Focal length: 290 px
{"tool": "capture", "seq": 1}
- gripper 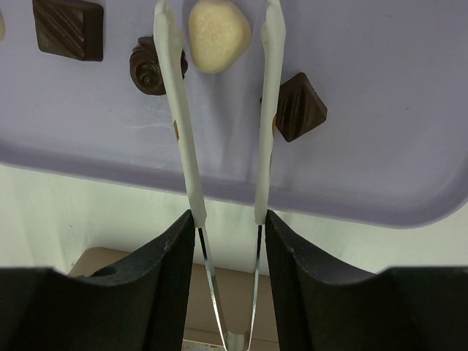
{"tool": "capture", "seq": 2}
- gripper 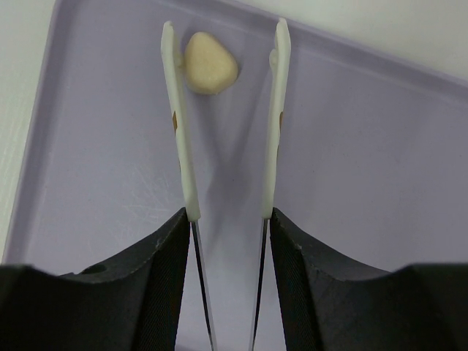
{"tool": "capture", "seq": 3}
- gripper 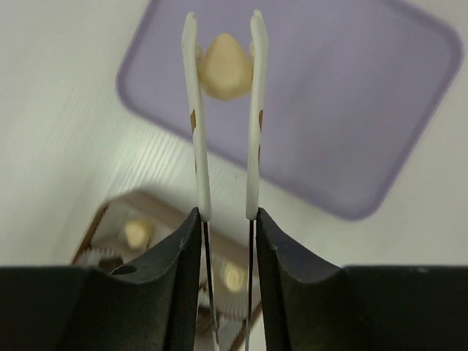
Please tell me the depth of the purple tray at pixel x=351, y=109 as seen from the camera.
0.299 meters
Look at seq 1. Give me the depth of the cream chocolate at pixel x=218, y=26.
0.123 meters
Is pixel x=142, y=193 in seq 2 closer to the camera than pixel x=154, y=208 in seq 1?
yes
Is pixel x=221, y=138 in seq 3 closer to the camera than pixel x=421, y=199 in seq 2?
no
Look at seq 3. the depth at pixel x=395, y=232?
0.313 meters
